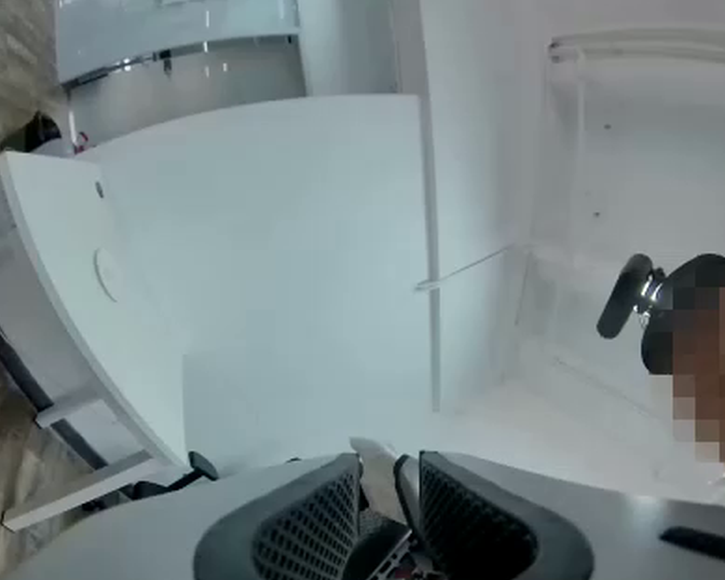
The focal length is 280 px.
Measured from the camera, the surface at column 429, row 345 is 191 centimetres away.
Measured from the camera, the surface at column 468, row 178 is 154 centimetres away.
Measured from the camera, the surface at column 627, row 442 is 171 centimetres away.
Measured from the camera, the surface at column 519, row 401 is 236 centimetres away.
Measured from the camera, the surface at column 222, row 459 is 136 centimetres away.
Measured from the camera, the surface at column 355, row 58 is 263 centimetres away.
